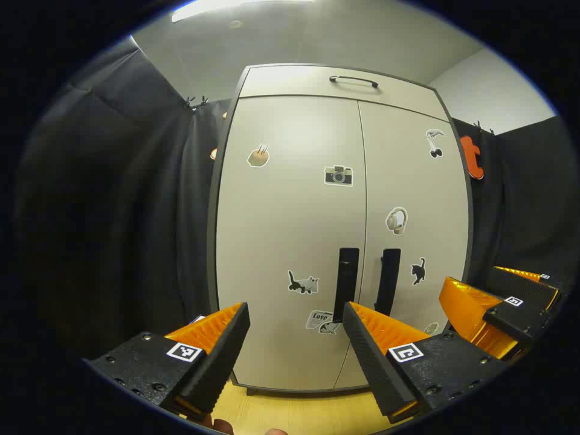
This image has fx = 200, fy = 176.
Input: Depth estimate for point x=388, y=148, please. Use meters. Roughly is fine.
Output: 0.31 meters.
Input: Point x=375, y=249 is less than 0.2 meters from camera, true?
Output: No.
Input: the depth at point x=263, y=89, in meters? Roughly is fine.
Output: 0.33 meters.
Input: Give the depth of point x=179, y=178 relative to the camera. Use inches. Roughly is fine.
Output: 31 inches.
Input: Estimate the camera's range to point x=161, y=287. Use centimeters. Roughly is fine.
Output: 63 centimeters.
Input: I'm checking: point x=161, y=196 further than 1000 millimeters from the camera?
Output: No.
